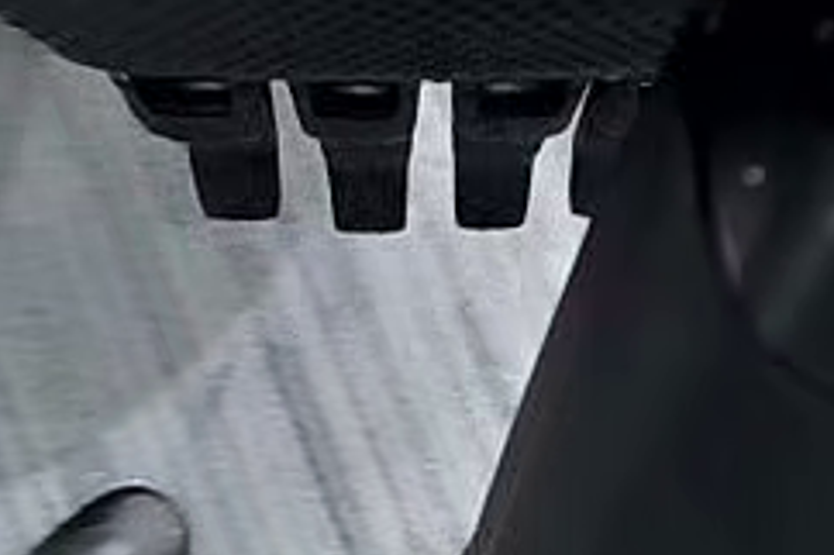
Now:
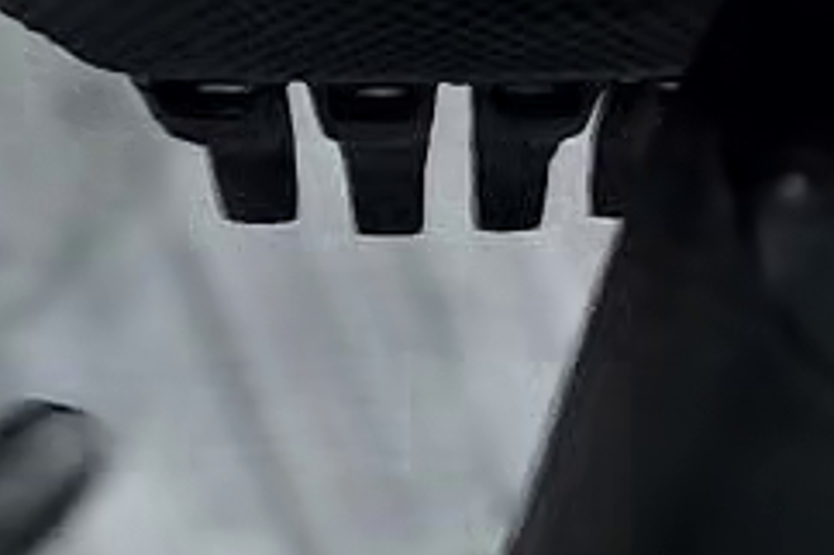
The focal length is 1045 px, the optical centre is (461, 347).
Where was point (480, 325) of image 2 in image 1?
hidden
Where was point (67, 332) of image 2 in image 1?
[158, 418]
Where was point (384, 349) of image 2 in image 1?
[460, 441]
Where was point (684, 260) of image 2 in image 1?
on the gripper
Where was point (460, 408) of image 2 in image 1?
hidden
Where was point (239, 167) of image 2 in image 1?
on the gripper
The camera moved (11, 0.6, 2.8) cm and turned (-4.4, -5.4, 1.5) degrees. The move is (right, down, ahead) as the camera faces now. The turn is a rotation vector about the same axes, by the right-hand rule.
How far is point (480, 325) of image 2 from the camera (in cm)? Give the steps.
Match in image 1: hidden, so can't triangulate
Estimated depth ≈ 64.3 cm
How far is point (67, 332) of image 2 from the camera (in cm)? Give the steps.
Match in image 1: (158, 418)
Lens distortion: small
Corrected for the turn = (158, 418) rotated by (4.4, 5.4, -1.5) degrees = (264, 343)
Shift in x = 264 - 67 = 197 px
Pixels from centre = 264 - 461 = -197 px
Depth = (focal length · move right - pixels from centre · move ahead) / shift = (1045 · 11 - (-197) · 2.8) / 197 = (11495 - (-551.6)) / 197 = 12046.6 / 197 = 61.2 cm
